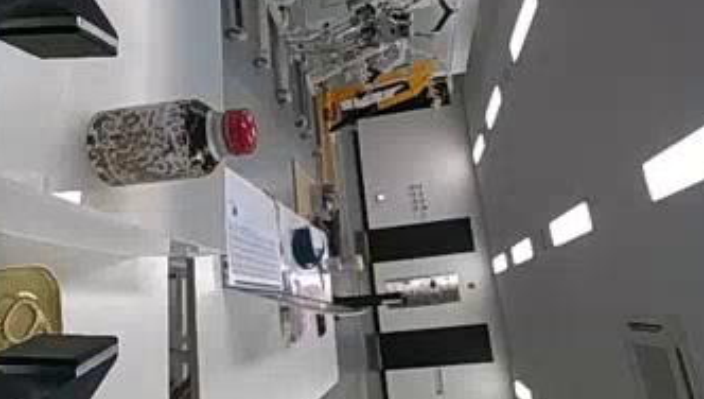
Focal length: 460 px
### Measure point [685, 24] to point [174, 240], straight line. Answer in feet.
10.4 feet

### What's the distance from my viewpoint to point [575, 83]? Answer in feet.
13.2 feet

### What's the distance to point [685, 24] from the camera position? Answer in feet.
8.6 feet

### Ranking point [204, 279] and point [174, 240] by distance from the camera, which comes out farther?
Point [204, 279]

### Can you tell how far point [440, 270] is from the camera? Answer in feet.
26.0 feet

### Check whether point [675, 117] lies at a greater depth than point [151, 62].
Yes

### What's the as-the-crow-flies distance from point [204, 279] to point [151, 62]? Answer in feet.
1.4 feet

